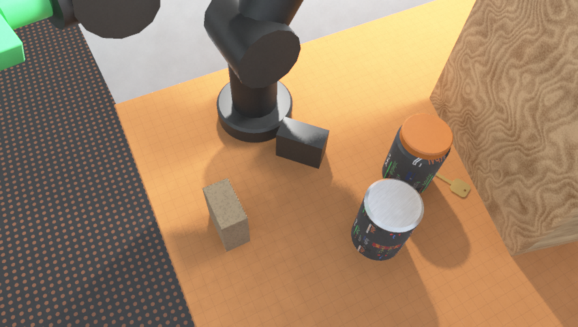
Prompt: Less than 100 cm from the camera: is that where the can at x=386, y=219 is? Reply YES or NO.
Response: YES.

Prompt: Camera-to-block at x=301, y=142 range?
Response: Roughly 63.4 cm.

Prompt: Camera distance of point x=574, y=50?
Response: Roughly 44.7 cm.

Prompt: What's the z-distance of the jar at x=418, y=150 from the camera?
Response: Roughly 56.3 cm.

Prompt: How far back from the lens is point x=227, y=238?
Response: Roughly 56.2 cm.

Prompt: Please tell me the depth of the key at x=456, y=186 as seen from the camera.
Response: Roughly 66.6 cm.

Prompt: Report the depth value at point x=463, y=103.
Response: Roughly 66.3 cm.

